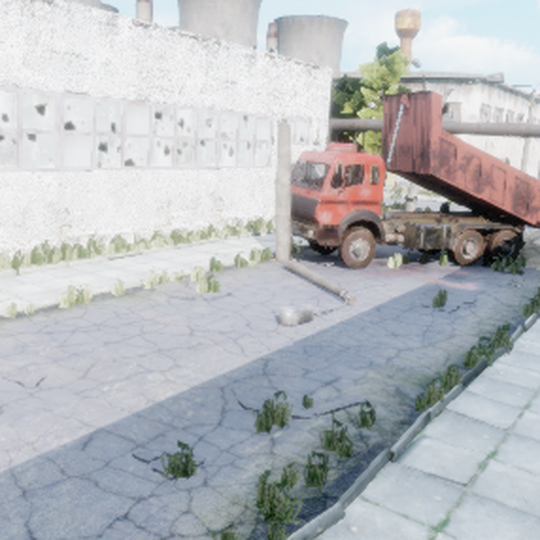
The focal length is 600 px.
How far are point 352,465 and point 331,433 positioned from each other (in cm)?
49

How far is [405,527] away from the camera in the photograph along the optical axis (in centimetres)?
678

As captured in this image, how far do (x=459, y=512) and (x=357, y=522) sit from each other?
124cm

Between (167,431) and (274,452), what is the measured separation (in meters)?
1.54

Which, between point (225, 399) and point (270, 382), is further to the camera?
point (270, 382)

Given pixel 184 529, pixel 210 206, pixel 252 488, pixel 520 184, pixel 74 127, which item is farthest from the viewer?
pixel 74 127

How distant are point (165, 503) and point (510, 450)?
4832 millimetres

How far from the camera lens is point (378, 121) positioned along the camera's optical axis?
3165 cm

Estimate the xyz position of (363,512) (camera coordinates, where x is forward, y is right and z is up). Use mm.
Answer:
(6997, 1032, -2693)

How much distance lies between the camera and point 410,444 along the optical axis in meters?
8.60

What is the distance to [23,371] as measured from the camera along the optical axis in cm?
1010

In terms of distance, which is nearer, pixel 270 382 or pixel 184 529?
pixel 184 529

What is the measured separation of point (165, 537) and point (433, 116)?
16.5 metres

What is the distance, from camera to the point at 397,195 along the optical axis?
46790 mm

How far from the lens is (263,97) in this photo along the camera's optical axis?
27.3 metres

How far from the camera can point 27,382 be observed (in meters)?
9.67

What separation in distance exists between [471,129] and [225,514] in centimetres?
2621

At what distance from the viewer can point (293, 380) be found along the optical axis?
10562 millimetres

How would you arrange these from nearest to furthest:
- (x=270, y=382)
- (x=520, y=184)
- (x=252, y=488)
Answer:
(x=252, y=488) < (x=270, y=382) < (x=520, y=184)

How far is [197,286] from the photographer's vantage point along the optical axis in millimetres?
15842

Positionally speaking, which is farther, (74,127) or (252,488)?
(74,127)

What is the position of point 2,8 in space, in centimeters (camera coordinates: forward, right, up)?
(1654, -764, 749)

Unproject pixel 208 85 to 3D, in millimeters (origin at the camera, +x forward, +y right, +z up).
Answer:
(24159, -2543, 7575)
